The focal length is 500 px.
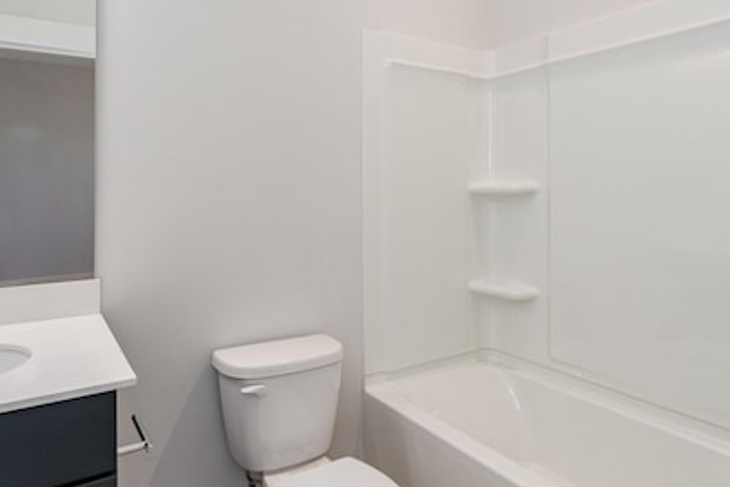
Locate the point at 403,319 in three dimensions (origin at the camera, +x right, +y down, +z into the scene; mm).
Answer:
(143, 299, 2108)

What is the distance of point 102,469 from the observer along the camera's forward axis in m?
0.99

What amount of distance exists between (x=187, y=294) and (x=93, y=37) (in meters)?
0.82

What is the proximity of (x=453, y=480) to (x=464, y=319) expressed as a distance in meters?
0.79

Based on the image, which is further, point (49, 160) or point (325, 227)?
point (325, 227)

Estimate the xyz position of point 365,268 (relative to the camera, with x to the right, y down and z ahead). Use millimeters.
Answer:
(-9, 92, 1993)

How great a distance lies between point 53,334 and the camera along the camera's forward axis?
1242mm

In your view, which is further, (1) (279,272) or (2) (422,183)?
(2) (422,183)

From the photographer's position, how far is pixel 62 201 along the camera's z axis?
1342 millimetres

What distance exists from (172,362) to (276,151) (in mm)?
774

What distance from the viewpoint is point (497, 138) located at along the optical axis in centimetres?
229

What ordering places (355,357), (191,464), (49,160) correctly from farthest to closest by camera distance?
(355,357)
(191,464)
(49,160)

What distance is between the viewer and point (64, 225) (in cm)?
135

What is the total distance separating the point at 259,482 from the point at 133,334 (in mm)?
674

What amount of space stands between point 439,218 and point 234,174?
93 cm

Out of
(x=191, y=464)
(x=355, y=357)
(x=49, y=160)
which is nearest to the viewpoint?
(x=49, y=160)

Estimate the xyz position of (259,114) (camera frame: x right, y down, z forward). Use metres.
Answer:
(-0.36, -0.44, 1.67)

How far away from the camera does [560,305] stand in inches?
83.0

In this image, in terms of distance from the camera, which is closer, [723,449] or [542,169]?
[723,449]

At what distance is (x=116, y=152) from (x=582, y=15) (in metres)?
1.76

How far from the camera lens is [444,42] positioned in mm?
2162

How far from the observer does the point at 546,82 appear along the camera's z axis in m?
2.08

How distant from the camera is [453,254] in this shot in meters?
2.25
